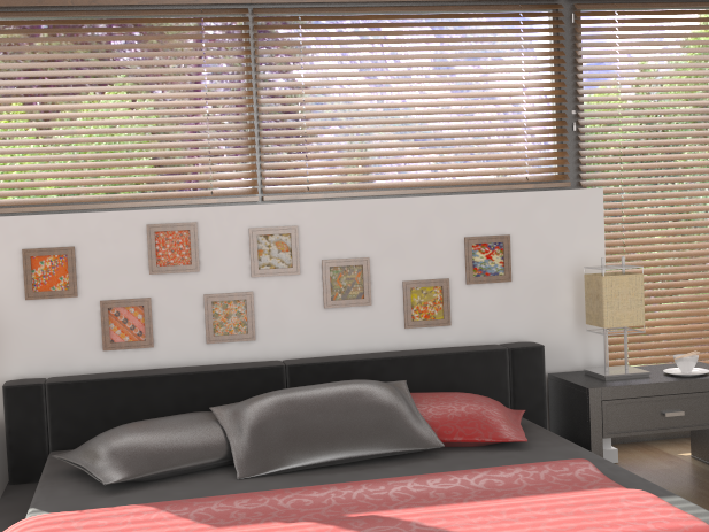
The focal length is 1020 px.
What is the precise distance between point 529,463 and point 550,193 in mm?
1576

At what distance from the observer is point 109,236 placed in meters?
4.00

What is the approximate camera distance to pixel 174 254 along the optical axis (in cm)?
406

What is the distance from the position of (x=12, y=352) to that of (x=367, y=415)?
148cm

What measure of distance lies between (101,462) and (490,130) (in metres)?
2.37

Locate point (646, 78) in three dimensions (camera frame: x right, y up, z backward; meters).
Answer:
(1.36, 0.88, -4.83)

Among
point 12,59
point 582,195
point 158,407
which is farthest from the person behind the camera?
point 582,195

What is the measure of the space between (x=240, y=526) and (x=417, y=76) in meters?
2.53

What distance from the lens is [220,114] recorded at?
4413 mm

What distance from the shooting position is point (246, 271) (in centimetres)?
412

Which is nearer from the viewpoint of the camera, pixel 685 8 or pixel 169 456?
pixel 169 456

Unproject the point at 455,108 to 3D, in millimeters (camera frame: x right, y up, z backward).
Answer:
(452, 705, -4592)

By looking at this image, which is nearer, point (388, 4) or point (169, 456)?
point (169, 456)

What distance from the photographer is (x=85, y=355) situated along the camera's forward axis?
4005 millimetres

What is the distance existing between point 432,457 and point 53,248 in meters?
1.69

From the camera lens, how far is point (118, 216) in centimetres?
401

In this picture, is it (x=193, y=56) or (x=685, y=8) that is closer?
(x=193, y=56)

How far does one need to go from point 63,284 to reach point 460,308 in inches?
64.3

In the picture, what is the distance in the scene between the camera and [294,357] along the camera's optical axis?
4183 mm

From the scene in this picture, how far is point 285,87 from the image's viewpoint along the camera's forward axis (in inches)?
176

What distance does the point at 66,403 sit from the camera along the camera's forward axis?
381cm

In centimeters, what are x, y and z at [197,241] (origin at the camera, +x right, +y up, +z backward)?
(-63, 10, -407)

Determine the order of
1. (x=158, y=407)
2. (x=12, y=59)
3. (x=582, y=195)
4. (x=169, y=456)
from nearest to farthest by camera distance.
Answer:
(x=169, y=456) → (x=158, y=407) → (x=12, y=59) → (x=582, y=195)
